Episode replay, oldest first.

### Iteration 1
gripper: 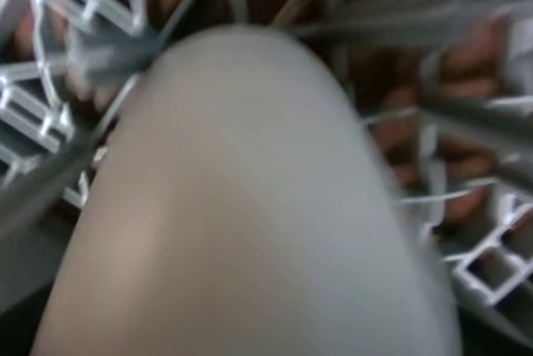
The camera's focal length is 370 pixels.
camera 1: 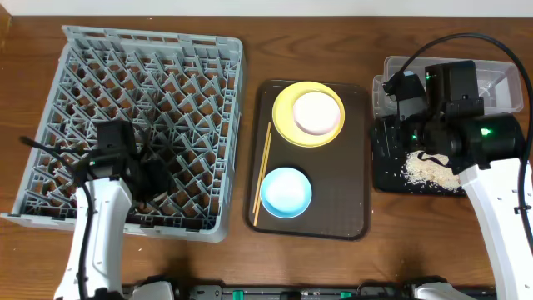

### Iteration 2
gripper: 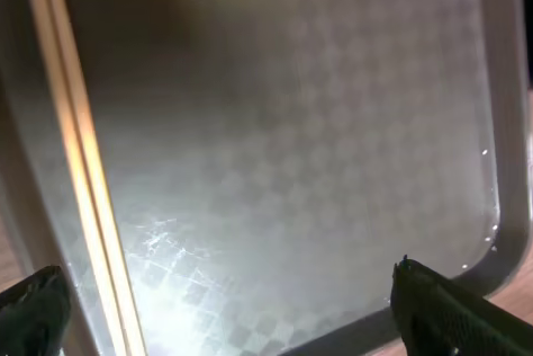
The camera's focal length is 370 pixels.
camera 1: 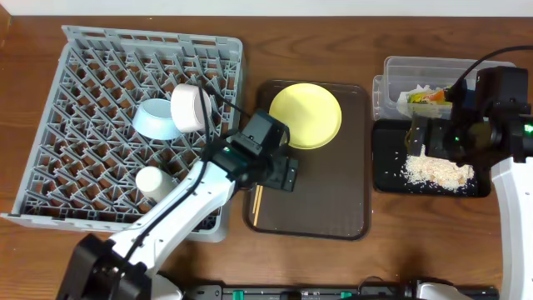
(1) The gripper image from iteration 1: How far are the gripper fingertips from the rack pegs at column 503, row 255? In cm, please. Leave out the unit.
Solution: 16.3
